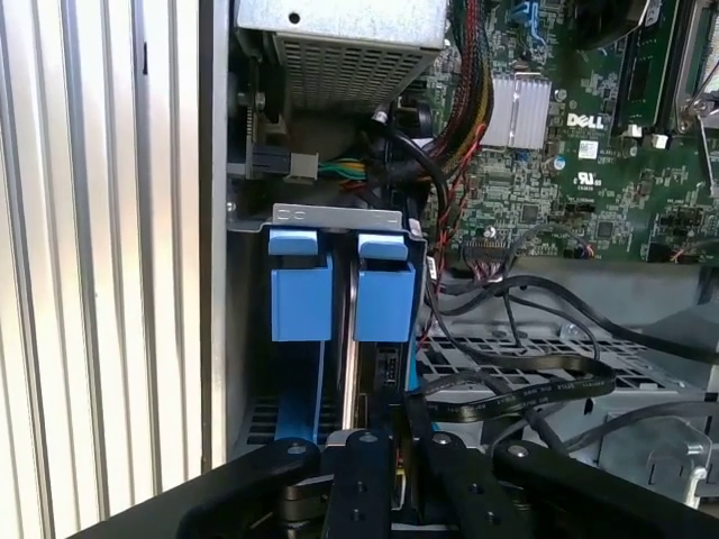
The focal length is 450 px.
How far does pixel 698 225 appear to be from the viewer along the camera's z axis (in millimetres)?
308

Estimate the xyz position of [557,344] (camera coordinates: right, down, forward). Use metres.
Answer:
(0.142, 0.049, 0.315)

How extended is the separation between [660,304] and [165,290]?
0.37 metres

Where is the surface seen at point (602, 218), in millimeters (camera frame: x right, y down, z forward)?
(171, -40, 309)

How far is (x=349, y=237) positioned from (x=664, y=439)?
17.7cm

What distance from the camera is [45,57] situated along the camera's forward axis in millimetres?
266

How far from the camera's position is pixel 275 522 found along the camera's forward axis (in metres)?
0.10

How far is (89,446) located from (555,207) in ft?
1.20

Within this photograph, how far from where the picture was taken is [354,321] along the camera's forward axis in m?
0.16

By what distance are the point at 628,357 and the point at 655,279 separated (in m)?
0.08

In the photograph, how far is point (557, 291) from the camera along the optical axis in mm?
324

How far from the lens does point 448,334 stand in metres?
0.30

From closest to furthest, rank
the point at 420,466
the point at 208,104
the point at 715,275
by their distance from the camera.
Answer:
the point at 420,466, the point at 208,104, the point at 715,275

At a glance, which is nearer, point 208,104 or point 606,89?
point 208,104

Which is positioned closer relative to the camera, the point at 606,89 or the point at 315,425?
the point at 315,425

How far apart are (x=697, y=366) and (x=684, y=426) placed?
0.08 meters

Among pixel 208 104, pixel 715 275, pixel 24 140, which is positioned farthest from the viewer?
pixel 715 275

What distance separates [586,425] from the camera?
0.806 feet

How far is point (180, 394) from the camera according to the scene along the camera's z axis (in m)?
0.32

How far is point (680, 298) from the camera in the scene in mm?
343

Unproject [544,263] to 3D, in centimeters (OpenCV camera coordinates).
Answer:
(13.4, -0.9, 32.0)

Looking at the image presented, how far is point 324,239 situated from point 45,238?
230mm

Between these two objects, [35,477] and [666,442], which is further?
[35,477]
